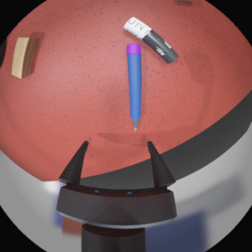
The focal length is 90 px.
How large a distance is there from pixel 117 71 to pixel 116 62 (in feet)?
0.038

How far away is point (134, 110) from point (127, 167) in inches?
67.68

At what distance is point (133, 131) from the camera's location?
6.33 inches

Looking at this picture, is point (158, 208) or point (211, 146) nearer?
point (158, 208)

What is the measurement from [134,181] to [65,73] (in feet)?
9.340

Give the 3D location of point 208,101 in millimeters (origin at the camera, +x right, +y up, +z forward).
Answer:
(162, 47, 125)

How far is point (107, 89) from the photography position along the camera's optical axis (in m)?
0.111

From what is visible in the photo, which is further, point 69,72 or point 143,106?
point 143,106

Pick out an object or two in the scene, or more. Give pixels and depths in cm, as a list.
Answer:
- marker [134,81]: 9.2 cm
- battery [151,39]: 6.0 cm

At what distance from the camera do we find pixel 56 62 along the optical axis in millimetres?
76

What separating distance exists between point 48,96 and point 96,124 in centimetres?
9.5

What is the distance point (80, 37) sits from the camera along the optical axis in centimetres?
6.3

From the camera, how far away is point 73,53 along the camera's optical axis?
0.244ft

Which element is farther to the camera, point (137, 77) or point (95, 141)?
point (95, 141)

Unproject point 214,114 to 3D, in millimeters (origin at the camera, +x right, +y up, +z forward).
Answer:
(206, 26, 146)

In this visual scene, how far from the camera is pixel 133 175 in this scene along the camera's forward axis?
6.535ft

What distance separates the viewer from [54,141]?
0.560 feet

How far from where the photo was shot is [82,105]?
123 mm
